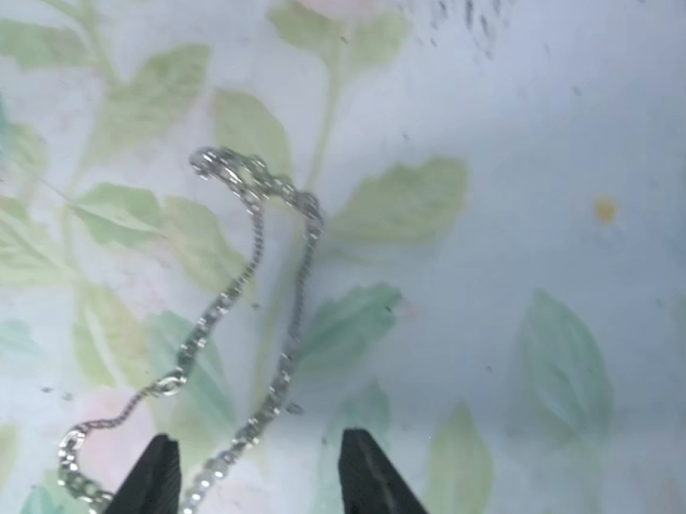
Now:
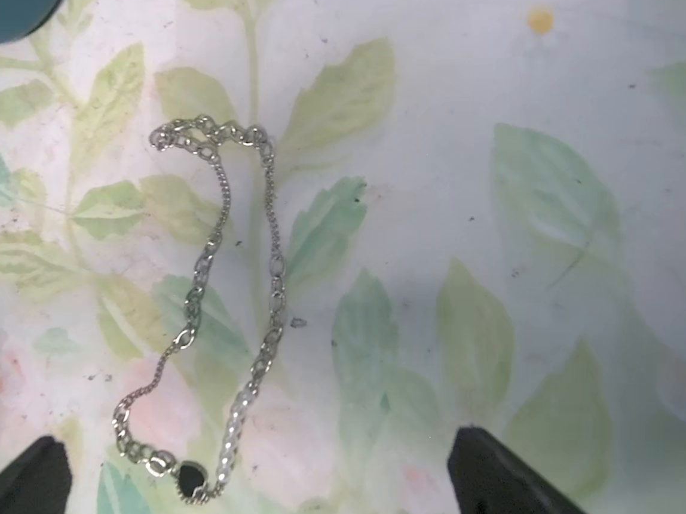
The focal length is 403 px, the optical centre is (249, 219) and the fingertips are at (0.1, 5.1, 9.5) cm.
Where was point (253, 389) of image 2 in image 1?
[229, 461]
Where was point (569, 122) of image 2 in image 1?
[599, 313]
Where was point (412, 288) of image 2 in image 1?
[414, 414]
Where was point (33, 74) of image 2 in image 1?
[69, 21]
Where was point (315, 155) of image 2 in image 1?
[362, 248]
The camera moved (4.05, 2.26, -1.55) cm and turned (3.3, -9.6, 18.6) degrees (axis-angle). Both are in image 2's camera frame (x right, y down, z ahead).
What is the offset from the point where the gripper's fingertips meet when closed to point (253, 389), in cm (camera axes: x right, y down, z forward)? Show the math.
Same point in image 1: (229, 461)
Lens distortion: small
Without the rotation = (229, 461) rotated by (-3.3, 9.6, -18.6) degrees = (383, 481)
Disparity in x = 383 - 253 = 130 px
Pixels from centre = 383 - 249 = 134 px
Depth = (focal length * move right - pixels from centre * move ahead) / disparity = (403 * 4.05 - 134 * (-1.55)) / 130 = (1632.15 - (-207.7)) / 130 = 1839.85 / 130 = 14.2 cm
Right of the camera: about 0.1 cm
Down from the camera: about 5.6 cm
Offset = (right, down, depth) - fingertips = (0.1, 5.6, 14.2) - (0.1, 5.1, 9.5) = (0.0, 0.5, 4.7) cm
If I closed now, would that point be between the fingertips? no
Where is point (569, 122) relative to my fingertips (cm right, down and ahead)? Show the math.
Same point in image 1: (599, 313)
Lens distortion: small
Without the rotation = (599, 313) rotated by (-3.3, 9.6, -18.6) degrees = (762, 205)
Disparity in x = 762 - 569 = 193 px
Pixels from centre = 762 - 249 = 513 px
Depth = (focal length * move right - pixels from centre * move ahead) / disparity = (403 * 4.05 - 513 * (-1.55)) / 193 = (1632.15 - (-795.15)) / 193 = 2427.3 / 193 = 12.6 cm
Right of the camera: about 10.0 cm
Down from the camera: about -2.8 cm
Offset = (right, down, depth) - fingertips = (10.0, -2.8, 12.6) - (0.1, 5.1, 9.5) = (9.9, -7.9, 3.1) cm
If I closed now, would that point be between the fingertips? no
